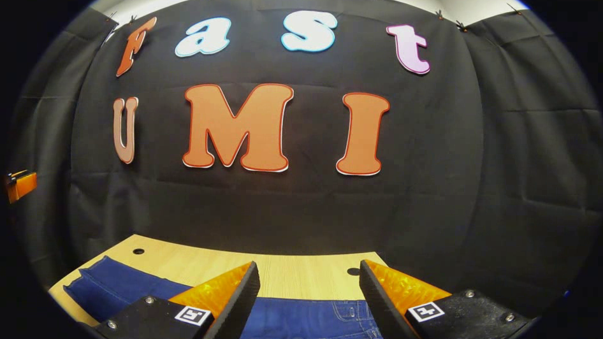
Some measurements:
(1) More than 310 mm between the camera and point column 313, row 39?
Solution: yes
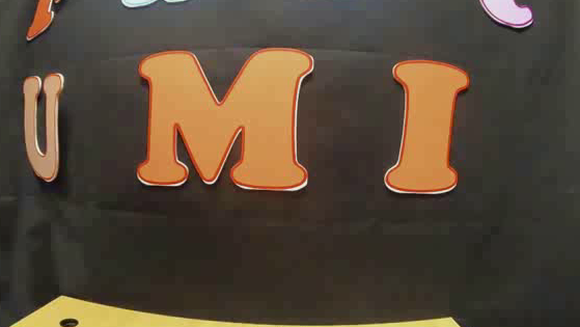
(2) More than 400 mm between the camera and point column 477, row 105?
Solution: yes
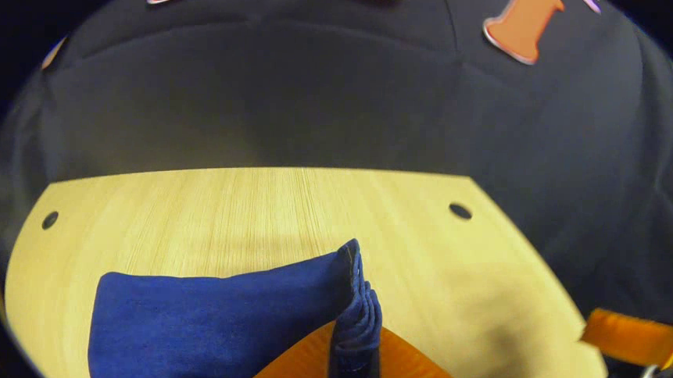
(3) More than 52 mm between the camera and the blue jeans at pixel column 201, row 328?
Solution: yes
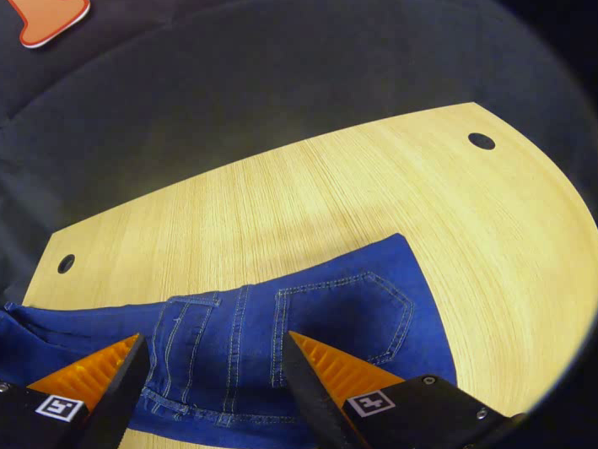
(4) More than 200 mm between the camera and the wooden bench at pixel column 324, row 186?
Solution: yes
